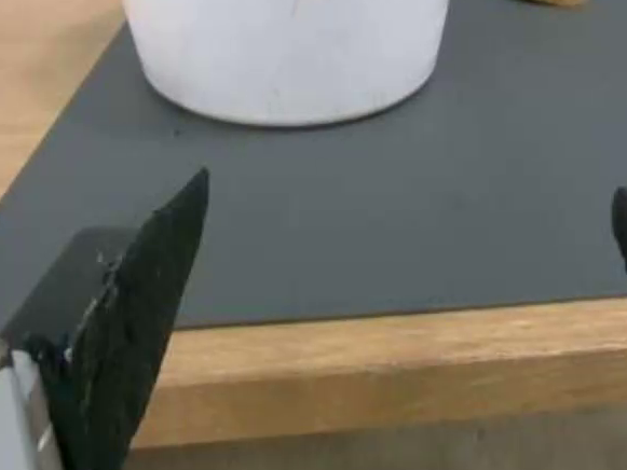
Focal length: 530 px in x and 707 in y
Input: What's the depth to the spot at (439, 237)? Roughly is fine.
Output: It's 21 cm away.
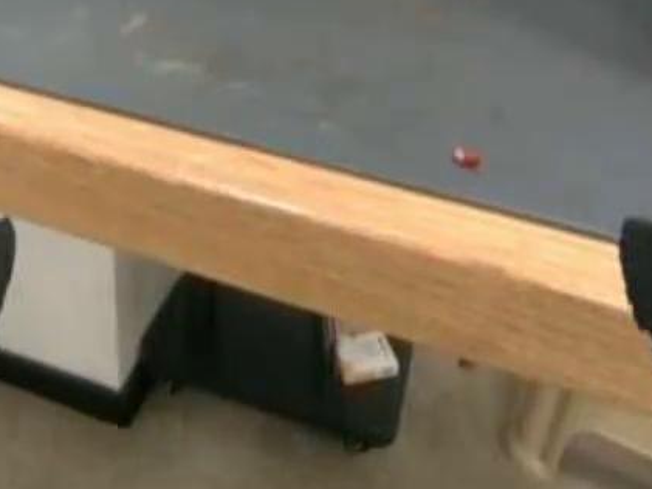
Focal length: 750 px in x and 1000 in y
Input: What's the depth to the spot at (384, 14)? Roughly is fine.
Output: It's 32 cm away.
